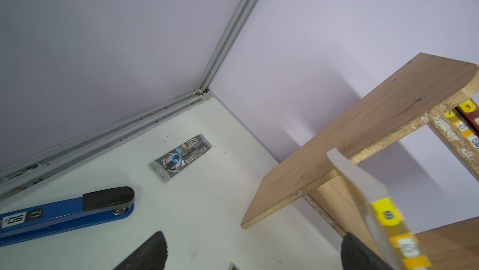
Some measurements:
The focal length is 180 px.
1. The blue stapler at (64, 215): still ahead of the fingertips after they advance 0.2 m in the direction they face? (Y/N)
N
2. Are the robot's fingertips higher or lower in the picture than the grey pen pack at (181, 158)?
lower
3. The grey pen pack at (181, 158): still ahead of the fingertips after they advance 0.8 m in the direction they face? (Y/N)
N
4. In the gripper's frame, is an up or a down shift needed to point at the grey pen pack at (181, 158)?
down
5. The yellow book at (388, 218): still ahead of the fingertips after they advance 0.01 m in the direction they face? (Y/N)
Y
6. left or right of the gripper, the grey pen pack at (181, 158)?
left
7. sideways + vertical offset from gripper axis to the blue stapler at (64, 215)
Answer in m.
0.265 m left, then 0.115 m down
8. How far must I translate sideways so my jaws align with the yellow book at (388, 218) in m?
0.090 m right
